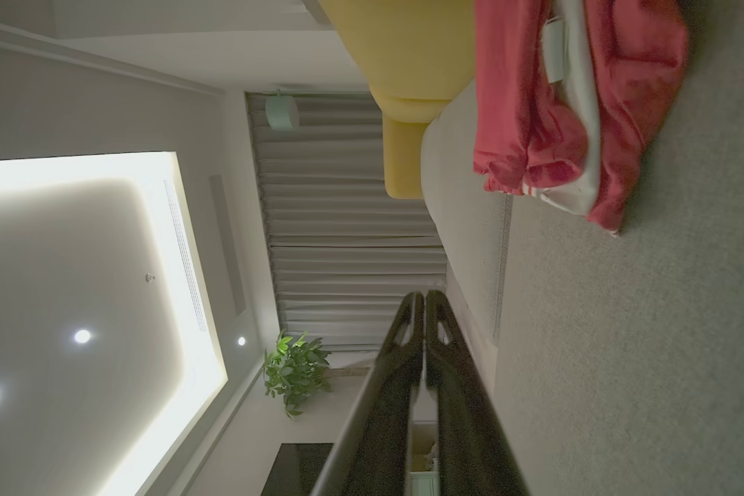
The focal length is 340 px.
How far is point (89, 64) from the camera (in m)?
1.796
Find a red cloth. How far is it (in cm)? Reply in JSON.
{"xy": [529, 150], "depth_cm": 17.8}
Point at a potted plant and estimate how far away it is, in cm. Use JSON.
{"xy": [297, 366], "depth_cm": 335.4}
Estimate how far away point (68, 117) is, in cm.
181.8
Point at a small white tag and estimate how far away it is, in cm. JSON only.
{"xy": [554, 28], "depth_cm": 15.7}
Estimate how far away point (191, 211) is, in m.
2.941
